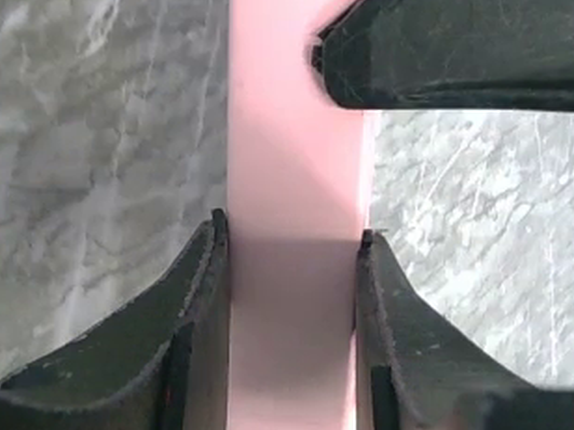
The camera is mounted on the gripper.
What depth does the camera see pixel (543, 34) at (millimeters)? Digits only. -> 114
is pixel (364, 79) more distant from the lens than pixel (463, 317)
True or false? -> False
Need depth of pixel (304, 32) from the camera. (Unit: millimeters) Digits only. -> 121
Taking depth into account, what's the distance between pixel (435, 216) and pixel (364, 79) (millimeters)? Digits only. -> 184
